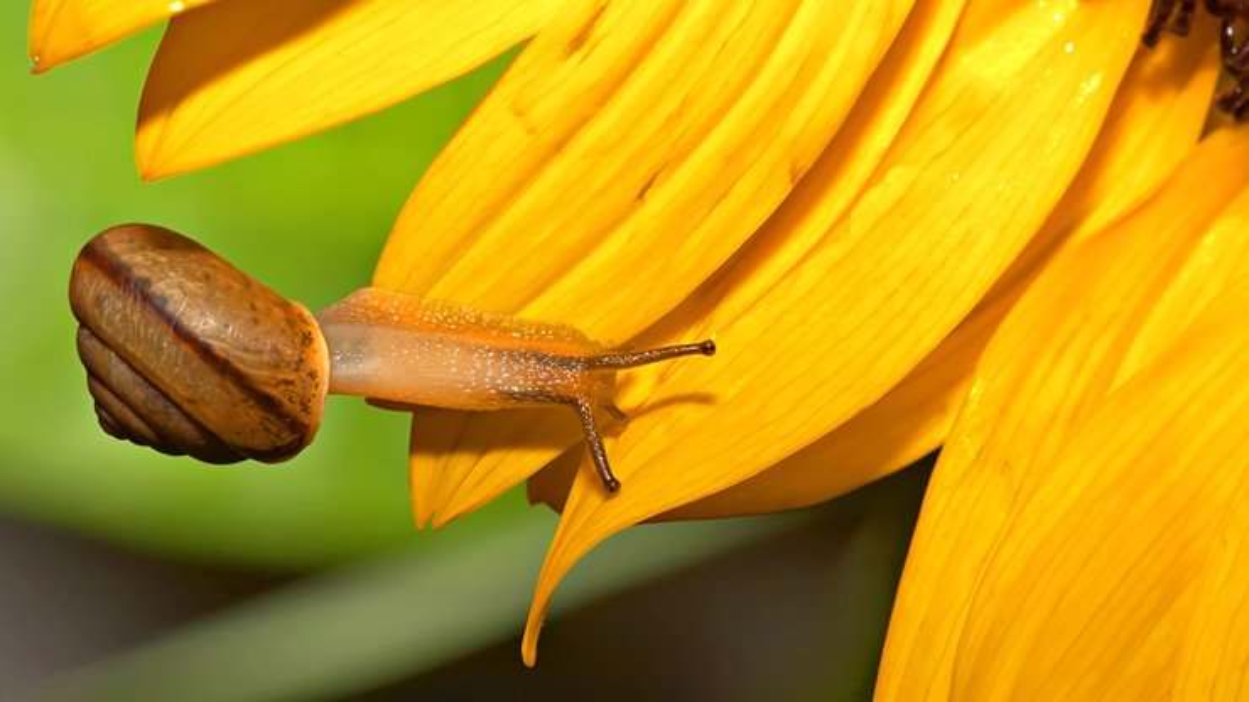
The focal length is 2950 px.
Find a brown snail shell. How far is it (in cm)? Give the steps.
Position in the image: (194, 350)
Edges: (76, 262), (313, 434)
Apparent span = sqrt((313 - 76)^2 + (434 - 262)^2) = 293 px
Actual span ≈ 1.4 cm
Distance = focal length * actual span / apparent span = 2950 * 1.4 / 293 = 14.1 cm
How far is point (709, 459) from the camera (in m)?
0.140
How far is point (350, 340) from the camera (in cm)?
14.9
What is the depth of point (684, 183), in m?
0.139
